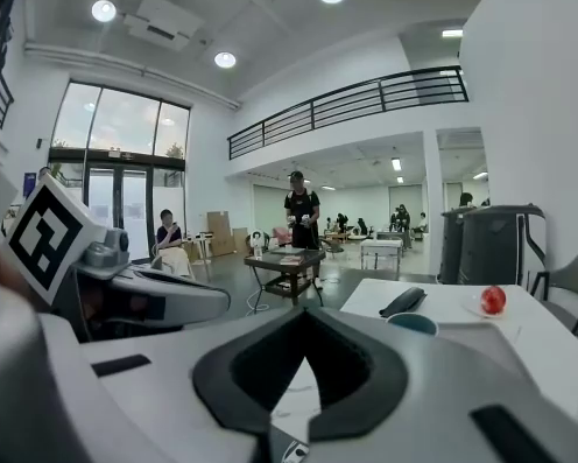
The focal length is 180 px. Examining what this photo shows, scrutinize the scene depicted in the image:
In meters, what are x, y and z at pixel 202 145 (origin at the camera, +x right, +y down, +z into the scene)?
(-2.570, -2.475, 4.575)

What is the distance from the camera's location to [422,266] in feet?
9.936

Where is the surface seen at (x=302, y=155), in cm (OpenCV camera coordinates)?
(28.1, -167.6, 368.0)

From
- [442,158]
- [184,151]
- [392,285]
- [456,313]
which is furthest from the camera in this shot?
[184,151]

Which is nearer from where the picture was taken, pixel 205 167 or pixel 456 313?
pixel 456 313

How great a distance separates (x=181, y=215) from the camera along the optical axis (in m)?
4.538

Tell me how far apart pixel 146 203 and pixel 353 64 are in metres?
5.820

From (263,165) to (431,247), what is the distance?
13.391 ft

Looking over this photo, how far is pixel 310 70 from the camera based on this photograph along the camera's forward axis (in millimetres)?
3332

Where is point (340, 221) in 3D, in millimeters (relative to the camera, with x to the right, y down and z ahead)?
(1685, -337, 5556)

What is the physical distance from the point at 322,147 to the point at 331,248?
3.038 m

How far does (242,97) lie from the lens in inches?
184.85

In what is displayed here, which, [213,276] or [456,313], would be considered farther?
[213,276]

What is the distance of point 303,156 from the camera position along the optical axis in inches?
149.34

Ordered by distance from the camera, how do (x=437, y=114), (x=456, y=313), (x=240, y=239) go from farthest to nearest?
(x=240, y=239) > (x=437, y=114) > (x=456, y=313)

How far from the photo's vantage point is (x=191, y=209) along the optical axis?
4564mm

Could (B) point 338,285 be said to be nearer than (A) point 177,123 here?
Yes

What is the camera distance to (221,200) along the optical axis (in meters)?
5.267

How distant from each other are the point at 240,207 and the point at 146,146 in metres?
3.301

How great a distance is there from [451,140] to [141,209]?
270.42 inches

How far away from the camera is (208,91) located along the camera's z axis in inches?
160.57

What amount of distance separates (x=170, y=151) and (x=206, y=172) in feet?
3.852

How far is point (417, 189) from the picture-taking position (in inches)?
189.10
